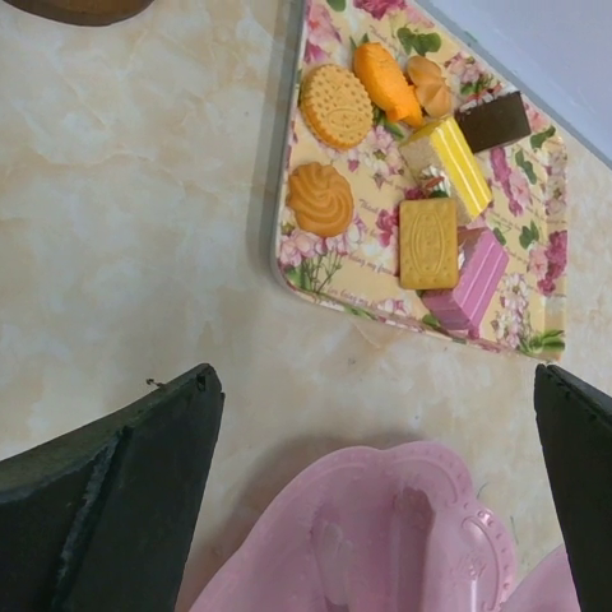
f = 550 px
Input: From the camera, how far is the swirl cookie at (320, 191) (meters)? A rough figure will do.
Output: 0.30 m
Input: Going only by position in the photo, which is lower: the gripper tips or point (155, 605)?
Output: point (155, 605)
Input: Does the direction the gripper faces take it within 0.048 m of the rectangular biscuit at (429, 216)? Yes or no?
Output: no
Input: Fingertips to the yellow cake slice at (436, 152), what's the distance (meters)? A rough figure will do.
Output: 0.23 m
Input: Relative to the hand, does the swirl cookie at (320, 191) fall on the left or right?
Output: left
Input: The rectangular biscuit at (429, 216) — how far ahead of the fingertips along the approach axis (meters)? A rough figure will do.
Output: 0.18 m
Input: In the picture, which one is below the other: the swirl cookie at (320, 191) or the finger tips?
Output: the finger tips
